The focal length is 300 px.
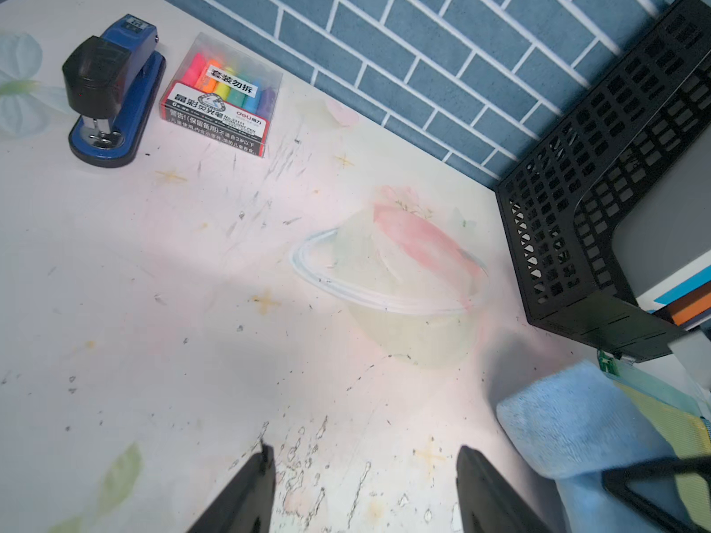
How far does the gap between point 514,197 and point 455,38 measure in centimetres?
23.4

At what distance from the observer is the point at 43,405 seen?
0.552ft

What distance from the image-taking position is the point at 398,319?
0.993ft

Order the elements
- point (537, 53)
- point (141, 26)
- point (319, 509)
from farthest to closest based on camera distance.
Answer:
point (537, 53) > point (141, 26) > point (319, 509)

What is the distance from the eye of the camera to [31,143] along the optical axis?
238 millimetres

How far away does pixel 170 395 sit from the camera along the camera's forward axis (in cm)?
19.4

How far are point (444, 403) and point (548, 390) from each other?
0.09 m

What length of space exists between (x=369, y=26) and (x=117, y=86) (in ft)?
1.04

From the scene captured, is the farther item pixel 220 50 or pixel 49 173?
pixel 220 50

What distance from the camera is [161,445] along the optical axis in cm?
17.9

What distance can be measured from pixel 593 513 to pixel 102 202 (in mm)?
440

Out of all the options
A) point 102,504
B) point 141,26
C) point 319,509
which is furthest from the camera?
point 141,26

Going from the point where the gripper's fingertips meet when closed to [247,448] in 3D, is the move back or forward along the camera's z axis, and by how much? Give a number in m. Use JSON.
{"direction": "forward", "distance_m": 0.104}

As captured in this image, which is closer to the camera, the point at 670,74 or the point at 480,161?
the point at 670,74

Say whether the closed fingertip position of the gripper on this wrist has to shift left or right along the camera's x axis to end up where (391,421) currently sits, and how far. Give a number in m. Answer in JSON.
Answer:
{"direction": "right", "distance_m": 0.027}

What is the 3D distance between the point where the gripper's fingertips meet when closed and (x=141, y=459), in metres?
0.16

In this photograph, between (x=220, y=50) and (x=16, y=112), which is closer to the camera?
(x=16, y=112)

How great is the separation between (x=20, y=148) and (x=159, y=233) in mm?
107

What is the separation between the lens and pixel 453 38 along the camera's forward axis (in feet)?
1.37

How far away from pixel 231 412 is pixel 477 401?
9.07 inches

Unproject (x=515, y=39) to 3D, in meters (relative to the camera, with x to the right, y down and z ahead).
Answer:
(0.214, -0.281, 0.409)

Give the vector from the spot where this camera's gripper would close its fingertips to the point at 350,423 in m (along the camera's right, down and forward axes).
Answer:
(-0.007, 0.061, 0.140)

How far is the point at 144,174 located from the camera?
0.26m

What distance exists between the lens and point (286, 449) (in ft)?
0.67

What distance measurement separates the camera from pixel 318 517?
19.2 centimetres

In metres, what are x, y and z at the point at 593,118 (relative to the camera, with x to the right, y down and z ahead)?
(0.316, -0.182, 0.397)

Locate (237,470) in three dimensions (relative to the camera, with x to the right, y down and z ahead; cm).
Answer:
(-7.5, 12.3, 18.7)
